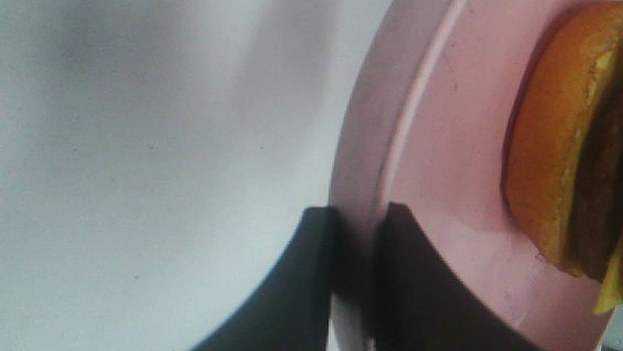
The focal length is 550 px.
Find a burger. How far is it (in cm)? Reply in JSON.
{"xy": [603, 185], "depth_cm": 16.2}
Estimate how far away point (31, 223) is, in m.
0.200
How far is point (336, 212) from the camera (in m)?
0.111
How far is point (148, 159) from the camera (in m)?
0.226
